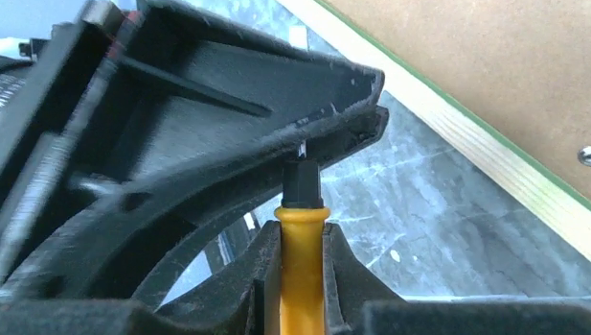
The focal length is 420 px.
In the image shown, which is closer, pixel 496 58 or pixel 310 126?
pixel 310 126

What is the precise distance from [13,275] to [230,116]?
0.070 metres

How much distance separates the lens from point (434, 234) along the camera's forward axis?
0.738ft

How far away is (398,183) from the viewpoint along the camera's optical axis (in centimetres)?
24.4

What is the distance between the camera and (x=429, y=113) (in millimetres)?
199

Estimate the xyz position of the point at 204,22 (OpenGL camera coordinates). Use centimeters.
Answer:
(-2.8, 4.5, -13.3)

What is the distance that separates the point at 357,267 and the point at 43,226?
0.085m

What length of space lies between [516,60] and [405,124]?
75 mm

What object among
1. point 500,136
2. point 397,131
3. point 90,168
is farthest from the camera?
point 397,131

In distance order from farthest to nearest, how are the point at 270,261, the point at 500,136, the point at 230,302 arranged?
the point at 500,136
the point at 270,261
the point at 230,302

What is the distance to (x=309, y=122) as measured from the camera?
120 mm

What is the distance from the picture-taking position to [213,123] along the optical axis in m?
0.128

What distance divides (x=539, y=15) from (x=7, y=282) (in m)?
0.201

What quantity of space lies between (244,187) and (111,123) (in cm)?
4.5

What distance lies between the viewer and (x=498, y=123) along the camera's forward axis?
7.04 inches

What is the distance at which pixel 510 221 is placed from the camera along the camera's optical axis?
189 mm

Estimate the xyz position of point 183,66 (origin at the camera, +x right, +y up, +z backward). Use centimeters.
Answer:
(-3.6, 3.3, -13.8)

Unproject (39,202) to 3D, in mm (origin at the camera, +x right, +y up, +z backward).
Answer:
(-69, -9, -115)

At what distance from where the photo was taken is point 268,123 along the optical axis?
12.3cm

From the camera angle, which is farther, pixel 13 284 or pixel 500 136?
pixel 500 136

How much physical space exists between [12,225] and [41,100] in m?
0.036

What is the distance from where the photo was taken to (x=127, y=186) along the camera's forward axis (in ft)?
0.396

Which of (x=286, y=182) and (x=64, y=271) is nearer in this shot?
(x=64, y=271)
